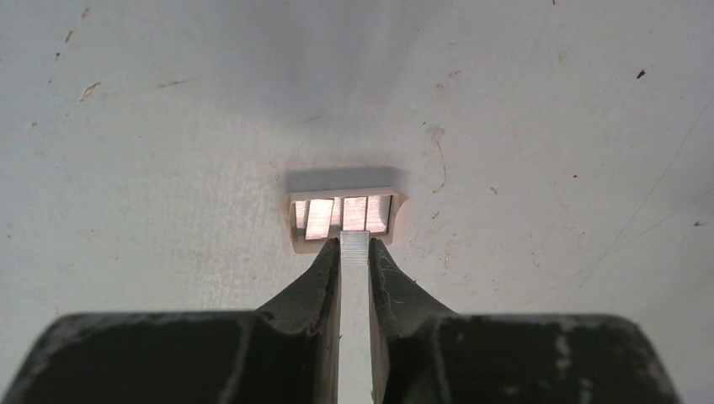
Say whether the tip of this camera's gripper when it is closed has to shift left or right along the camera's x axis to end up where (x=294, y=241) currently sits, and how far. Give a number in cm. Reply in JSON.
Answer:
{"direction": "left", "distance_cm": 3.3}

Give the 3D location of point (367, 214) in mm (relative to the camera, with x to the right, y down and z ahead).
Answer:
(5, 6, 196)

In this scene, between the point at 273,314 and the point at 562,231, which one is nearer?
the point at 273,314

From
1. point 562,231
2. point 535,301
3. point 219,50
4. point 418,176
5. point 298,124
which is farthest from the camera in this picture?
point 535,301

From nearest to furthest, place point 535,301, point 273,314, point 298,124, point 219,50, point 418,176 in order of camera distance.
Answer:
point 273,314 < point 219,50 < point 298,124 < point 418,176 < point 535,301

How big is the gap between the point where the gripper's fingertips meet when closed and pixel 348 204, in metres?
0.043

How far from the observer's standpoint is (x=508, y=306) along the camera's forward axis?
0.277 m

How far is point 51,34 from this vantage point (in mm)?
131

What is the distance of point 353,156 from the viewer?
182 mm

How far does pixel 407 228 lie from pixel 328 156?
67 mm

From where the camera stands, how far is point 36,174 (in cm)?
15.6

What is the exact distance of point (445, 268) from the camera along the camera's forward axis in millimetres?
239

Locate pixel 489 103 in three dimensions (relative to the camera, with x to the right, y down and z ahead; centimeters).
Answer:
(6.6, -5.0, 18.1)

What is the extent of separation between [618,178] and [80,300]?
325mm

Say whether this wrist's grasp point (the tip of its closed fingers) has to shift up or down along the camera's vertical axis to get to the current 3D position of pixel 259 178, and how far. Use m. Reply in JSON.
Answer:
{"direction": "up", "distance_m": 0.030}

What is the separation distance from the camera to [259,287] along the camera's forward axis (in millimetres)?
216

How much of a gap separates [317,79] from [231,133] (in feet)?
0.151

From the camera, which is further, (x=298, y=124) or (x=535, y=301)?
(x=535, y=301)

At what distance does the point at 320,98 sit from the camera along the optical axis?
0.163 metres

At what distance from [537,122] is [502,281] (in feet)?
0.394

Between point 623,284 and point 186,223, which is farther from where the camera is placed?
point 623,284

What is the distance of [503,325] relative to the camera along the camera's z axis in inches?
1.29

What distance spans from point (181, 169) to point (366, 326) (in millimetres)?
161

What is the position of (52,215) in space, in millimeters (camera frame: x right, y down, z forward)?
(-143, 6, 167)

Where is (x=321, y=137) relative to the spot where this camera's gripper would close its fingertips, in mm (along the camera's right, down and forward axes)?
(-16, -49, 24)

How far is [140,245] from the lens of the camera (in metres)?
0.184
